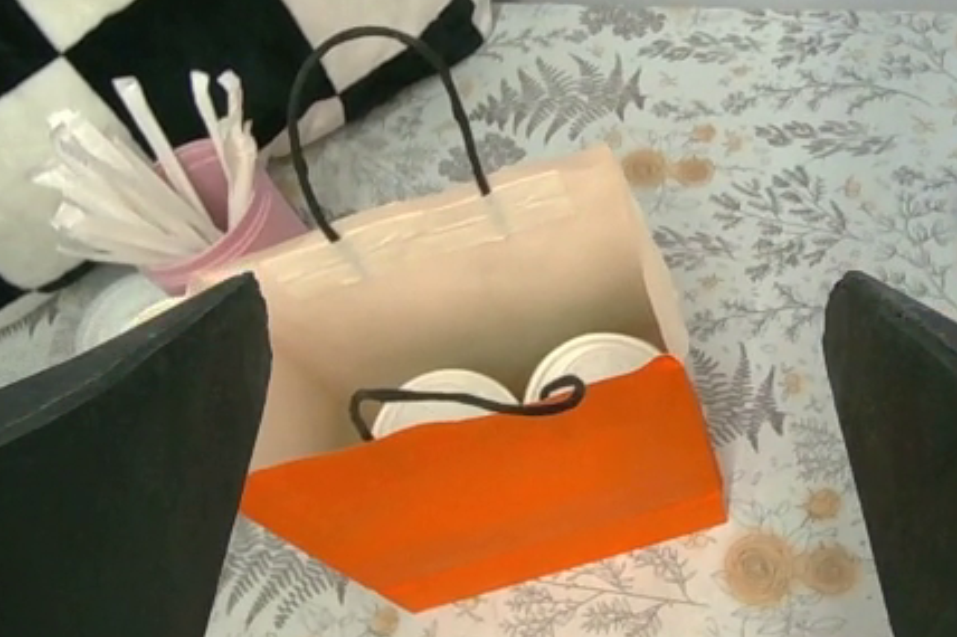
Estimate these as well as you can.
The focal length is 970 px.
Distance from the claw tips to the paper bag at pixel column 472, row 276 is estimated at 14.7 inches.
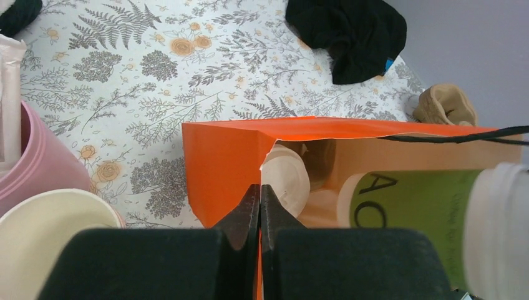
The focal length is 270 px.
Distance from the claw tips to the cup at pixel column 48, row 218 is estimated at 8.5 inches.
